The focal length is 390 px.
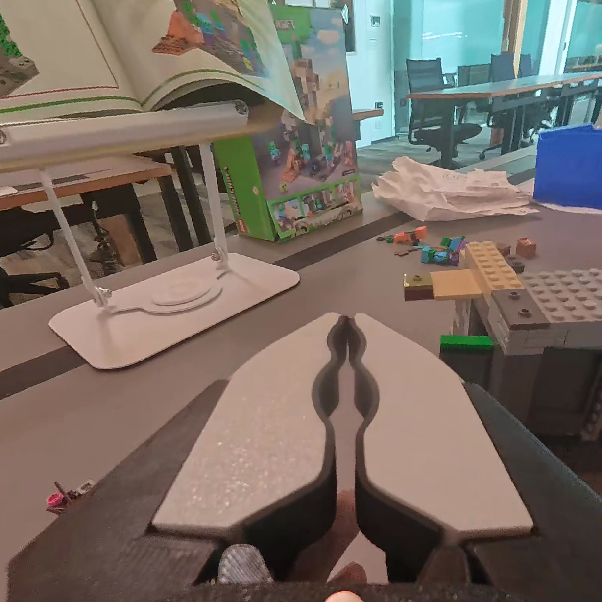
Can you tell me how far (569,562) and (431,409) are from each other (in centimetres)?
3.7

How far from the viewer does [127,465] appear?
0.074m

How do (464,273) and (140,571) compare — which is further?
(464,273)

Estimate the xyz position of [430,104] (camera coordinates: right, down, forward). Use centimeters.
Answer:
(112.0, -162.6, 341.5)

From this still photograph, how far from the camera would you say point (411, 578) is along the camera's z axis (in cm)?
15.3

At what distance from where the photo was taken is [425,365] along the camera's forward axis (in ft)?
0.314

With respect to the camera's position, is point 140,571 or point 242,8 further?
point 242,8

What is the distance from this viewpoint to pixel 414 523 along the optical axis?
0.060m

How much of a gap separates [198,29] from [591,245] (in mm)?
462

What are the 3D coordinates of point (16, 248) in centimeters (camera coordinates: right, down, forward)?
(-124.5, -21.0, 199.2)

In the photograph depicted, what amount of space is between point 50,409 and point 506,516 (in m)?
0.336

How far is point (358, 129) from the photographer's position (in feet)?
7.165

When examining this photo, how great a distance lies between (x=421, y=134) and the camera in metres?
3.575

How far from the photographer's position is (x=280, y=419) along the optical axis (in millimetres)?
82

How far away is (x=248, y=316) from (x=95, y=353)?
0.134 m

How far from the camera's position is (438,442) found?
0.073 meters

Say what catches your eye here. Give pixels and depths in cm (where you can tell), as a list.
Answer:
- toy box [308, 120]
- crumpled white paper sheets [450, 186]: 63.9 cm
